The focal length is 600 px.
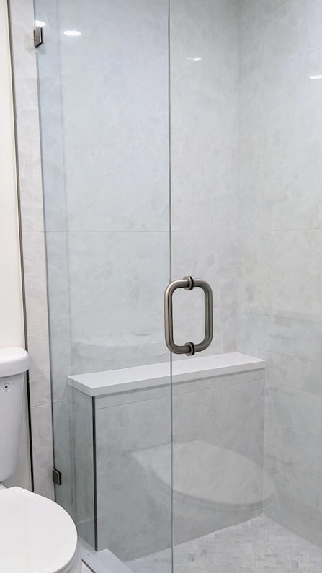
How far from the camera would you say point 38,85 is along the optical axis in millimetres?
2112

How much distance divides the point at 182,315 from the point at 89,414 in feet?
2.08

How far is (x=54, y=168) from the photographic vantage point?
2.08 m

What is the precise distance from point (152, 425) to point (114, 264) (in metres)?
0.50

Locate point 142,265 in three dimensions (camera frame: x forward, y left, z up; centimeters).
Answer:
(169, 5, 6)

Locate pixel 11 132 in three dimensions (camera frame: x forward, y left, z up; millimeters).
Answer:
(2080, 501, 513)

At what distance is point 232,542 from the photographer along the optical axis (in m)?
1.35

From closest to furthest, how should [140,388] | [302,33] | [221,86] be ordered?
[302,33], [221,86], [140,388]

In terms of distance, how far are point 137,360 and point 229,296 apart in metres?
0.43

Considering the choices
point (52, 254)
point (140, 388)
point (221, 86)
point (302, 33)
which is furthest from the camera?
point (52, 254)

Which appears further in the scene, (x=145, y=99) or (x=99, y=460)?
(x=99, y=460)

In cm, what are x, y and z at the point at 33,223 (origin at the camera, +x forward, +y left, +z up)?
(212, 44, 22)

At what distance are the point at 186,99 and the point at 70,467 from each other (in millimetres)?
1325

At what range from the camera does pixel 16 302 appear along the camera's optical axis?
212cm

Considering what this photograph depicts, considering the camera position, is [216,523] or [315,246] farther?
[216,523]

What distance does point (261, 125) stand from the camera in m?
1.28

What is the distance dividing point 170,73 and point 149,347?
2.32 feet

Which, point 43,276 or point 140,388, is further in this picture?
point 43,276

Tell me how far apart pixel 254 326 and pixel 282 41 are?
1.92 ft

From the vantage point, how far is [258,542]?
130 cm

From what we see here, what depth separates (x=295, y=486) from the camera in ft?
3.99

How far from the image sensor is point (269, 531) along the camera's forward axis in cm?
126

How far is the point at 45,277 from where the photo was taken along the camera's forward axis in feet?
7.07
